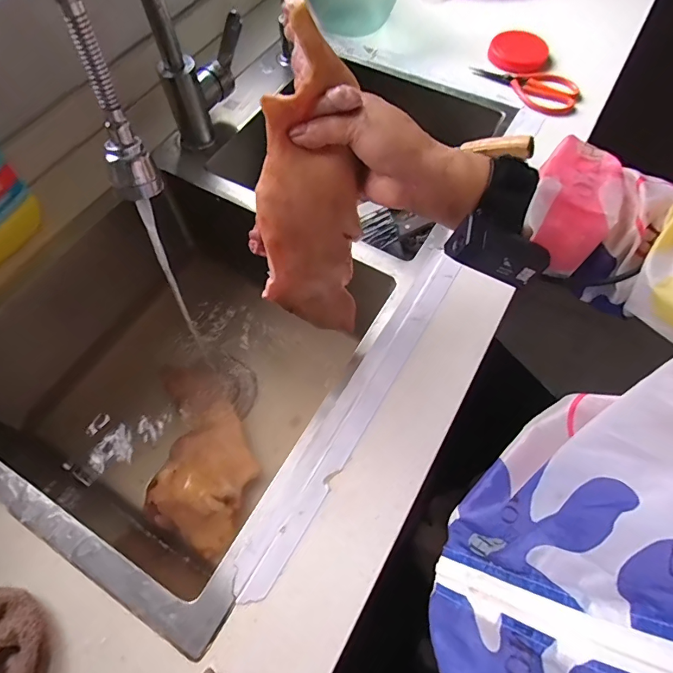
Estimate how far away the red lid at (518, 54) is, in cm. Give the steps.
Edge pixels: (487, 52), (549, 52)
Actual size across the view ~ 9.5 cm
Size in the image = 549 - 487 = 62 px
Focal length ~ 430 px
Depth = focal length * actual size / size in the image = 430 * 9.5 / 62 = 65.9 cm
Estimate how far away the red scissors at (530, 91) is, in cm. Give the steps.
Edge pixels: (470, 68), (577, 103)
Actual size across the view ~ 16.6 cm
Size in the image = sqrt((577 - 470)**2 + (103 - 68)**2) = 113 px
Depth = focal length * actual size / size in the image = 430 * 16.6 / 113 = 63.2 cm
